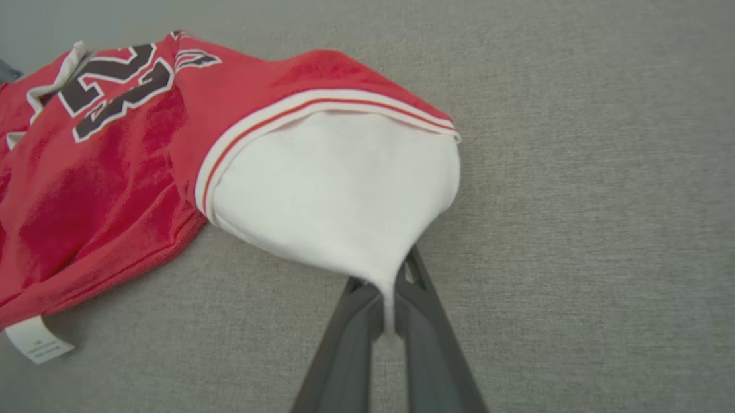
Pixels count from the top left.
Prompt: What distance is the surface at (212,55) from the camera at?
Response: 0.204m, roughly.

Prompt: Which one's nearer, the surface at (599,384) or the surface at (689,120)?
Response: Looks like the surface at (599,384).

Prompt: Is the surface at (544,16) farther from the camera than the surface at (675,320), or is it the other way around?
Response: The surface at (544,16), I'd say.

Prompt: quick q: the surface at (386,412) under 0.35m from the cam? Return a boolean.
Response: true

